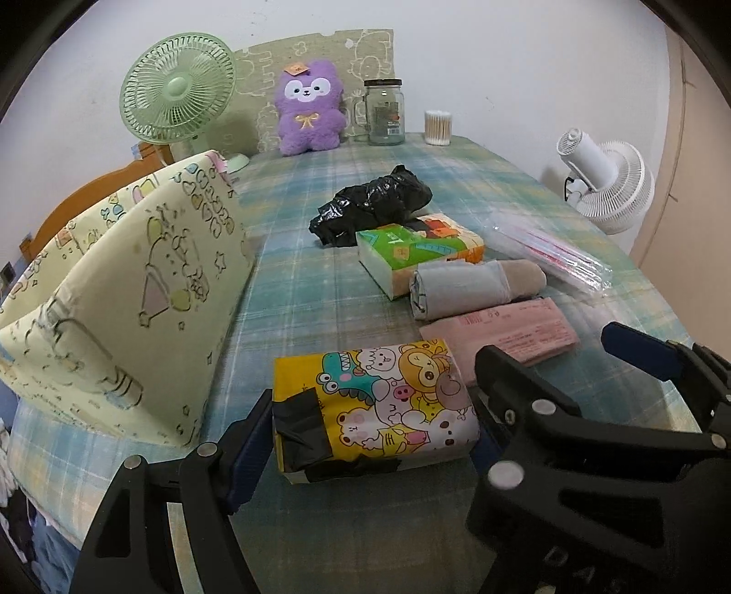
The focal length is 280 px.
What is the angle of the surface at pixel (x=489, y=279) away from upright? Approximately 71 degrees
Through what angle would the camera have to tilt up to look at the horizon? Approximately 43 degrees
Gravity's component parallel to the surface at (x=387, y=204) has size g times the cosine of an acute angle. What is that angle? Approximately 27 degrees
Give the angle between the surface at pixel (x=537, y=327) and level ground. Approximately 3 degrees
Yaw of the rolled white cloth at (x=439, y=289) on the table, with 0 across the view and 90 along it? Approximately 6 degrees
